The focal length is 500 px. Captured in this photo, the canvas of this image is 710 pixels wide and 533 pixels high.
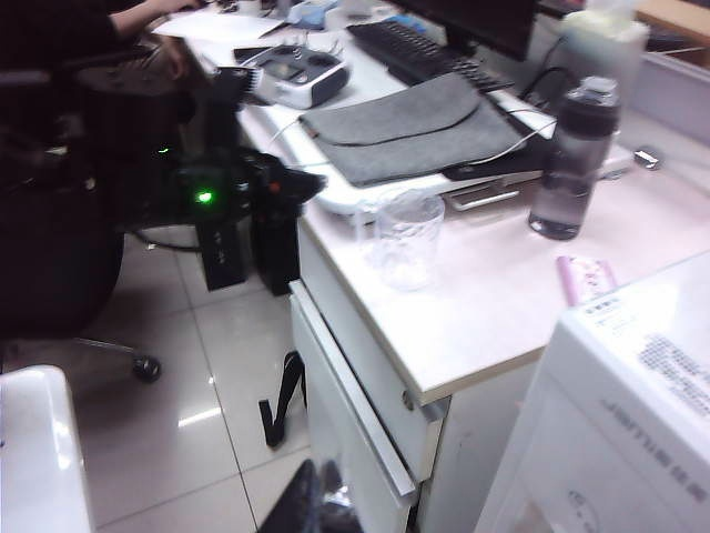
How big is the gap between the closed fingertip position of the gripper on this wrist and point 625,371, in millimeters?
214

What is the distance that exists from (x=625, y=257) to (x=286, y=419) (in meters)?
0.956

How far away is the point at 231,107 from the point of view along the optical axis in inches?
16.86

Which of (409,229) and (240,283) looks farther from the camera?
(240,283)

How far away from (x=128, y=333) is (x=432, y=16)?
123.6cm

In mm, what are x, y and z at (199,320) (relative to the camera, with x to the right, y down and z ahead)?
(-515, 176, 1604)

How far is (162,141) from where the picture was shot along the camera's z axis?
1.206 feet

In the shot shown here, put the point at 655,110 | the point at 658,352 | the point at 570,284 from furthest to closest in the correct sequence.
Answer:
the point at 655,110
the point at 570,284
the point at 658,352

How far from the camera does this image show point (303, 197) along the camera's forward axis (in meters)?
0.487

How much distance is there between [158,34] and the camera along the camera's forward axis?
1410 millimetres

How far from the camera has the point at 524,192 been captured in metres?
0.793

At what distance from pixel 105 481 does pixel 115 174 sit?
3.617 ft

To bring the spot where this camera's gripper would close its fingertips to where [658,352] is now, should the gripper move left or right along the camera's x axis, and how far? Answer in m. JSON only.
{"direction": "right", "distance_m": 0.162}

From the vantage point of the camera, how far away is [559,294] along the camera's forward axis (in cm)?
60.7

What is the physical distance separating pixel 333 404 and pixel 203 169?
0.531 m

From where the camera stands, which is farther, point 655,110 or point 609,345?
point 655,110

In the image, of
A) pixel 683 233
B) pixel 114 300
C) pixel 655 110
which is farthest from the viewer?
pixel 114 300

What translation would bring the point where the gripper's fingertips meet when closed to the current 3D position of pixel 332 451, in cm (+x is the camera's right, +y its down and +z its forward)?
(-4.6, 31.6, 86.3)

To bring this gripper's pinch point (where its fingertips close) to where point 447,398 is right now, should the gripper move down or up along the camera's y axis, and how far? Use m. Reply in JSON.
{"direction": "down", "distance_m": 0.101}

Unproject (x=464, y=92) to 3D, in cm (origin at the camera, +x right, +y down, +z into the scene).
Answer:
(16.6, -27.7, 81.4)

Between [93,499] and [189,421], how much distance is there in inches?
10.41

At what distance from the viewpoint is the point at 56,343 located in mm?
1520

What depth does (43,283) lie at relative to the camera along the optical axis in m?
1.039

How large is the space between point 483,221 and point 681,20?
0.743 m

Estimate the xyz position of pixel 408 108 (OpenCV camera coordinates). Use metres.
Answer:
(0.077, -0.253, 0.817)

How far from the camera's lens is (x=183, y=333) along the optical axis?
1.561 meters

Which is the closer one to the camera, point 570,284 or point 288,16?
point 570,284
